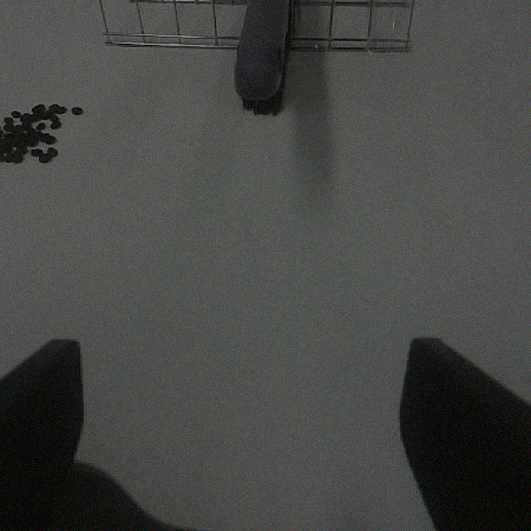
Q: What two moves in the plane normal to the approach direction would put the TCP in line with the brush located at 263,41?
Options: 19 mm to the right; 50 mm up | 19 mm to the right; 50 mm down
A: 19 mm to the right; 50 mm up
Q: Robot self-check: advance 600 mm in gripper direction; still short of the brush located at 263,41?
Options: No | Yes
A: No
